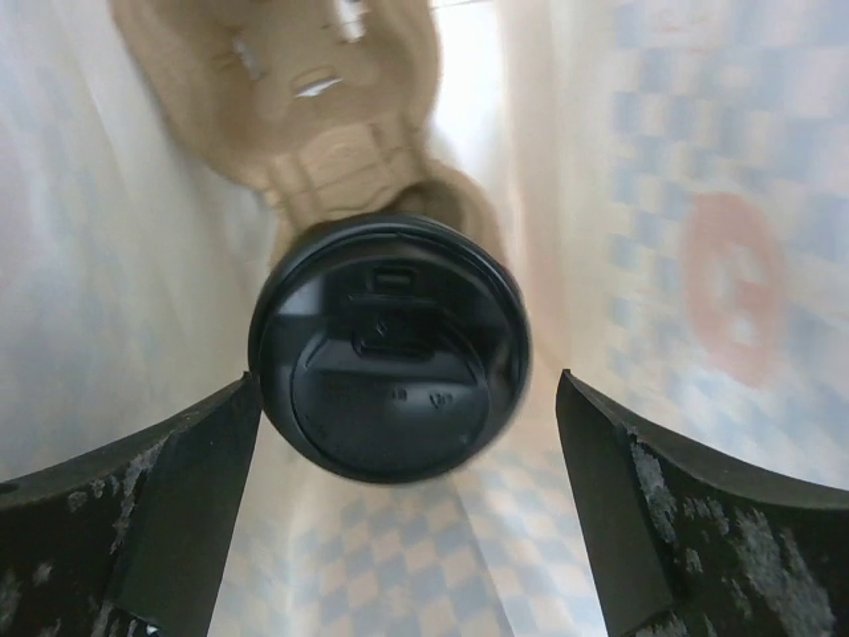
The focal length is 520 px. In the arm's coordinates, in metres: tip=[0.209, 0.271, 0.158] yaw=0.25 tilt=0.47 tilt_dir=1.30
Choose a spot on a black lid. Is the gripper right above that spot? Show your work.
Black lid: pixel (390, 345)
Going straight down, the gripper lands at: (401, 376)
Gap right in the picture ≈ -0.003 m
Gap up in the picture ≈ 0.009 m
Picture right, in the arm's axes = (cos(yaw), sin(yaw)) = (cos(0.25), sin(0.25)) = (0.969, 0.247)
Picture up, in the arm's axes = (-sin(yaw), cos(yaw)) = (-0.247, 0.969)
Move = gap right × picture right + gap up × picture up = -0.003 × (0.969, 0.247) + 0.009 × (-0.247, 0.969) = (-0.005, 0.008) m
Goal = tip + move = (0.209, 0.271) + (-0.005, 0.008) = (0.204, 0.279) m
Length of the move = √((-0.005)² + 0.008²) = 0.009 m
Lined up (within 0.02 m)? 0.009 < 0.02, so yes
